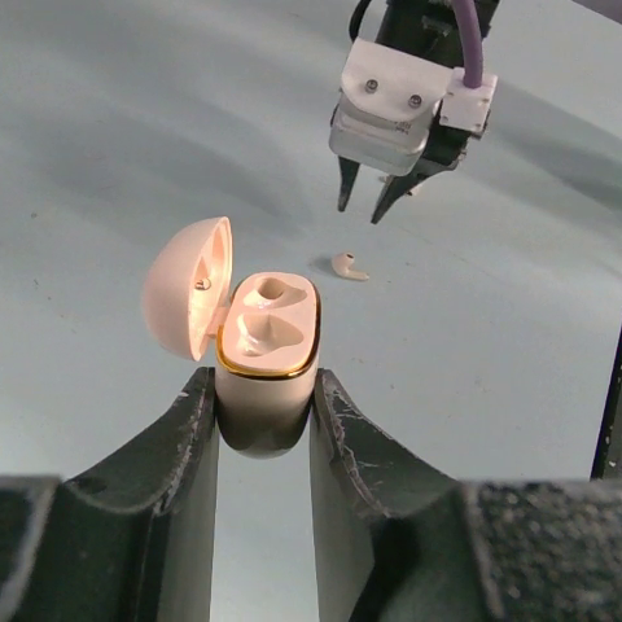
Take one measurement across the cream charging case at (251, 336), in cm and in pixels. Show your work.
Real size ≈ 5.0 cm
Edges: (180, 232), (305, 415)
Size in pixels = √((305 − 180)² + (415 − 232)²) = 222 px
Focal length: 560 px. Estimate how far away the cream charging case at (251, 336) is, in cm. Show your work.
Distance = focal length × real size ÷ size in pixels = 560 × 5.0 ÷ 222 = 12.6 cm
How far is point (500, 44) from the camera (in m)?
0.601
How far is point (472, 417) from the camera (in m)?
0.407
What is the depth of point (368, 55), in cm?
24.5
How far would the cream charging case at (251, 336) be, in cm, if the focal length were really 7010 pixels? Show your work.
Distance = focal length × real size ÷ size in pixels = 7010 × 5.0 ÷ 222 = 157.9 cm
